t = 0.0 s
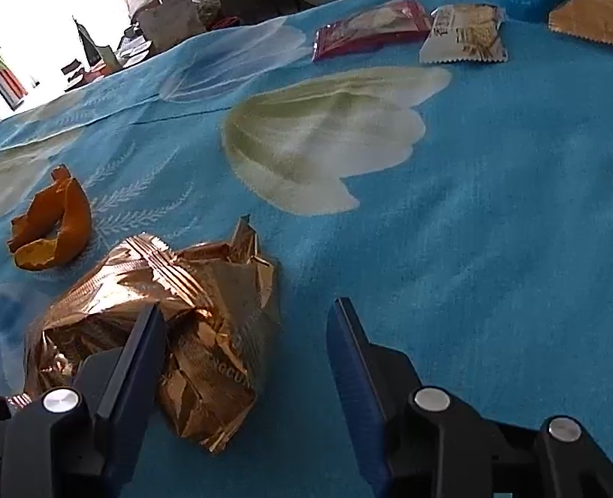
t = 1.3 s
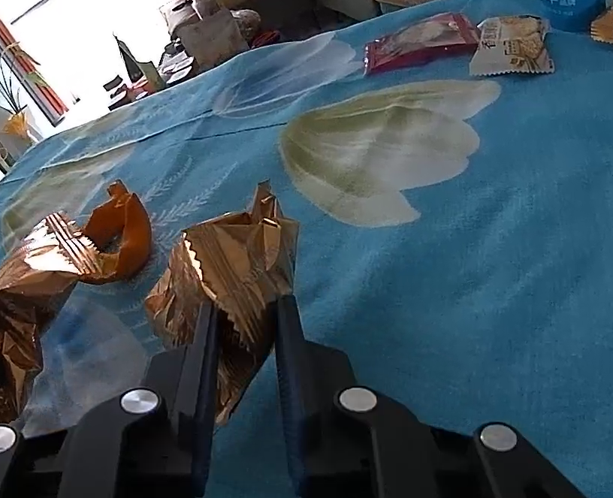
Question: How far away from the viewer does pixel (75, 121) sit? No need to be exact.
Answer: 3.17 meters

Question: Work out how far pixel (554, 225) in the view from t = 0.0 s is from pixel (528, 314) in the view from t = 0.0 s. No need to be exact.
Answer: 0.04 meters

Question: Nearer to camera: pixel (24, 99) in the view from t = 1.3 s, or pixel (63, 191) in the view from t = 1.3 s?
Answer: pixel (63, 191) in the view from t = 1.3 s

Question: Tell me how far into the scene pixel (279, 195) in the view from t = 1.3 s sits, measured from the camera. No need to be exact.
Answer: 0.24 meters

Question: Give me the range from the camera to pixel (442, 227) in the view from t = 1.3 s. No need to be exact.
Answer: 0.18 meters

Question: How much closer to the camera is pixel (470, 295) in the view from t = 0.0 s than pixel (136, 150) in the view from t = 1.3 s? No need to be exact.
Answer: 0.22 meters

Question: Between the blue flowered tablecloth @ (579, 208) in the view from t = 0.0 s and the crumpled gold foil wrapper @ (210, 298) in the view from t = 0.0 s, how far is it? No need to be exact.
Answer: 0.13 meters

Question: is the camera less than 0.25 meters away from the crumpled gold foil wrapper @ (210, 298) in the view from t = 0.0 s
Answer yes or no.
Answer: yes

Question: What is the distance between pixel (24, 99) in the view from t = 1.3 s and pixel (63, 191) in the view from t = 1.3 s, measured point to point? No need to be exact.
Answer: 3.44 meters

